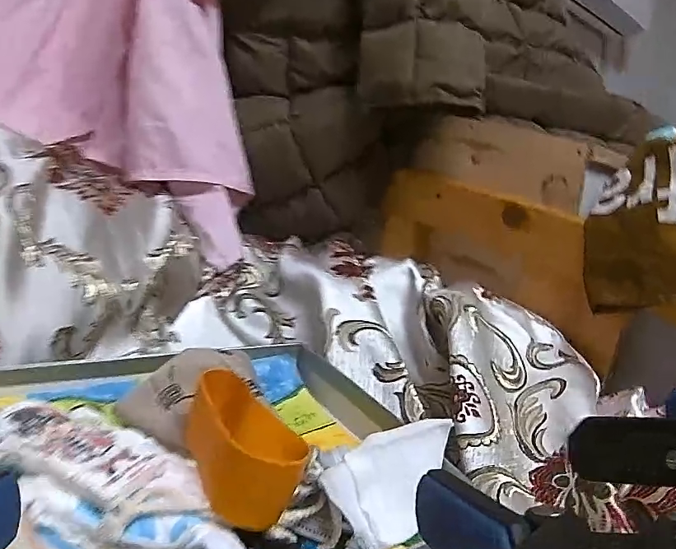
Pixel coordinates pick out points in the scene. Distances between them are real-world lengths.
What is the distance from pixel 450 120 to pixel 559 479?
43.4 centimetres

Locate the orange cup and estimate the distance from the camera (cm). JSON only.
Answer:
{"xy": [244, 460], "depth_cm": 27.5}

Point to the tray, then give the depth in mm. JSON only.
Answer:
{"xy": [342, 398], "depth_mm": 464}

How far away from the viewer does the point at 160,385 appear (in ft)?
1.264

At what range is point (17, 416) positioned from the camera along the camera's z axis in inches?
11.67

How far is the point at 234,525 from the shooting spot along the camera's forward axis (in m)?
0.278

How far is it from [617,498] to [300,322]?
334 millimetres

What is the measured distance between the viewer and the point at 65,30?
78.5cm

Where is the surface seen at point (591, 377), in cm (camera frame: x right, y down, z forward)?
(18.8, 7.0, 42.2)

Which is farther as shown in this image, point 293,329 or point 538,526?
point 293,329

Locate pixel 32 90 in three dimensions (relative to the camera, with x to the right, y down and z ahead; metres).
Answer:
(-0.418, -0.271, 0.767)

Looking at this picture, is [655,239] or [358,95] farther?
[358,95]

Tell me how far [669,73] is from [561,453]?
2581mm

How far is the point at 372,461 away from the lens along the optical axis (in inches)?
13.20

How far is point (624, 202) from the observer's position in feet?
1.616

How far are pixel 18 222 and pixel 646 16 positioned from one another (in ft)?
6.855

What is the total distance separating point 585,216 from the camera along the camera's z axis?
0.542m

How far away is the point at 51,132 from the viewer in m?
0.774

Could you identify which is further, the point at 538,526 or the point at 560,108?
the point at 560,108
